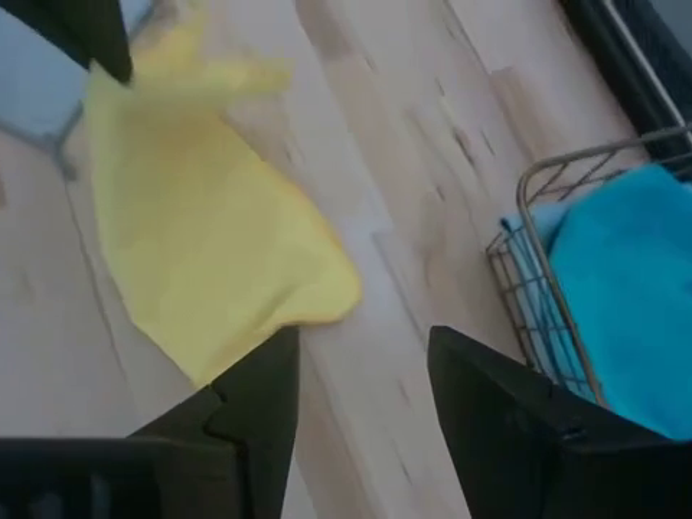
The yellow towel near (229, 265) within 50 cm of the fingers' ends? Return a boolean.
true
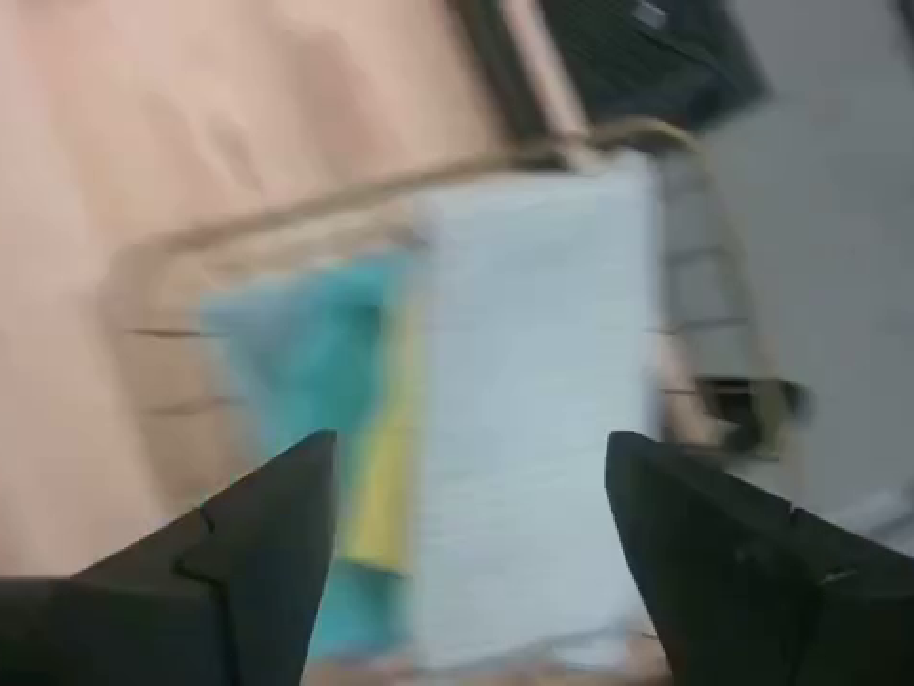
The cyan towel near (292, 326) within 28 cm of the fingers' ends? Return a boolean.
true
